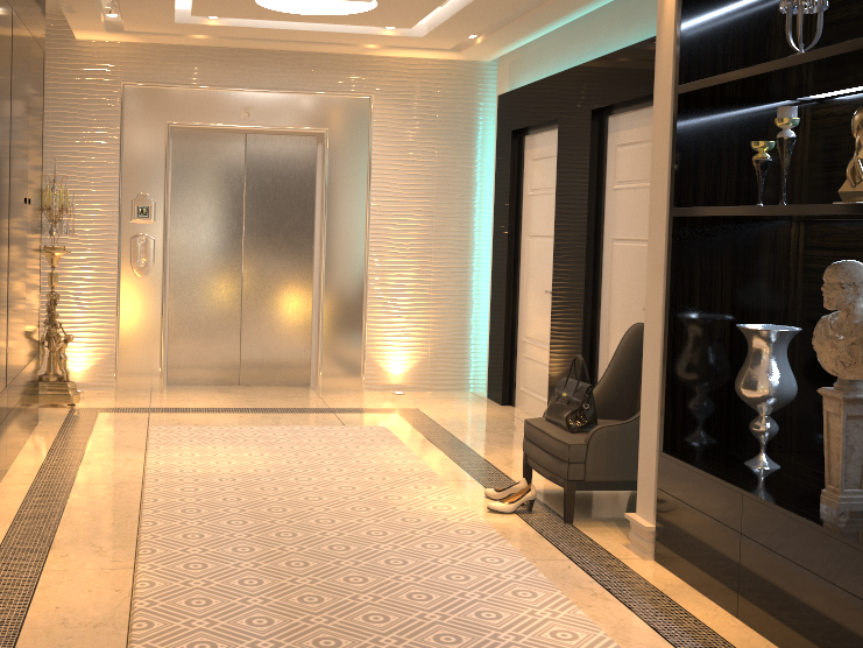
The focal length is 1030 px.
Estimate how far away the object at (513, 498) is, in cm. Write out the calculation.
Endpoints: (485, 501), (535, 498)
Physical size ≈ 23.0 cm
Size in pixels = √((535 − 485)² + (501 − 498)²) = 50 px
Depth = focal length × physical size / size in pixels = 1030 × 23.0 / 50 = 473.8 cm
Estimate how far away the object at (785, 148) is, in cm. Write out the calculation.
Endpoints: (779, 106), (762, 206)
Physical size ≈ 35.8 cm
Size in pixels = √((779 − 762)² + (206 − 106)²) = 101 px
Depth = focal length × physical size / size in pixels = 1030 × 35.8 / 101 = 365.1 cm
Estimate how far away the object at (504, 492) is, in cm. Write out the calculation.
Endpoints: (485, 497), (530, 484)
Physical size ≈ 22.4 cm
Size in pixels = √((530 − 485)² + (497 − 484)²) = 47 px
Depth = focal length × physical size / size in pixels = 1030 × 22.4 / 47 = 490.9 cm
